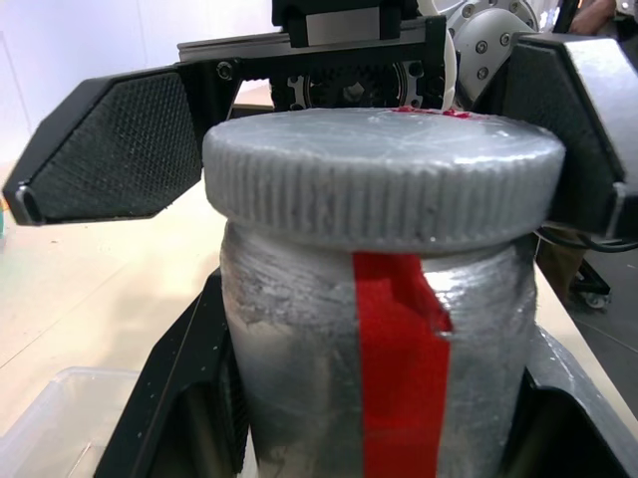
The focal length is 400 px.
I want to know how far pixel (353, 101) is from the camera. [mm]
118 millimetres.
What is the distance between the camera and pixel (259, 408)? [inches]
2.5 inches.
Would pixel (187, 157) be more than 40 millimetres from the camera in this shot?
Yes.
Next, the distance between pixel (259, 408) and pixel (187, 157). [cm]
5.7 centimetres.
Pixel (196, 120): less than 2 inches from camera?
No.
